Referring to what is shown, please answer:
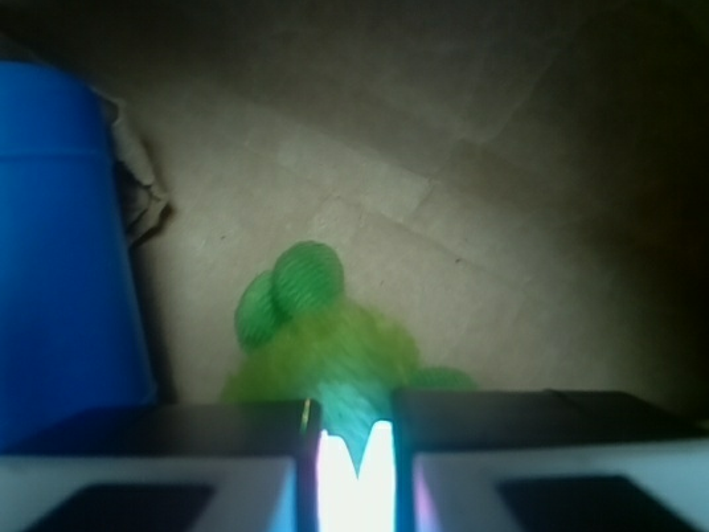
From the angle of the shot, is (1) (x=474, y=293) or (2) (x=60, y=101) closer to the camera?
(2) (x=60, y=101)

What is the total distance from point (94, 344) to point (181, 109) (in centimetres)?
5.4

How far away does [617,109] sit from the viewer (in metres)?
0.078

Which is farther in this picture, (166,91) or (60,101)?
(166,91)

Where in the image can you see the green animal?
[327, 351]

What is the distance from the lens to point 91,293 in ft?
0.206

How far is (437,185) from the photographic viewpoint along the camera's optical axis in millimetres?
91

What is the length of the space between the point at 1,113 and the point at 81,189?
0.014 meters

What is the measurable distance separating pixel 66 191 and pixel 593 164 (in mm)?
91

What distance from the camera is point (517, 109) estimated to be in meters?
0.084

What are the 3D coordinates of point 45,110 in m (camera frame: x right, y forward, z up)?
(-0.044, 0.058, 0.022)

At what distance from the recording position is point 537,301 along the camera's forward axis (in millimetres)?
91

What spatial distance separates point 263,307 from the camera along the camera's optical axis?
0.289 ft

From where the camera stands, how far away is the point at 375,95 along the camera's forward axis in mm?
88

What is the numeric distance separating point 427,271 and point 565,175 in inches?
1.30

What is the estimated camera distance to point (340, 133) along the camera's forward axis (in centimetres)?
9.1

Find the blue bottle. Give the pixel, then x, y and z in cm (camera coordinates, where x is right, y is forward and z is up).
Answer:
[29,242], at (-4.6, 5.8, 0.3)

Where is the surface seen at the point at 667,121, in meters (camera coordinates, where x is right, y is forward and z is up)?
(0.056, 0.075, 0.026)
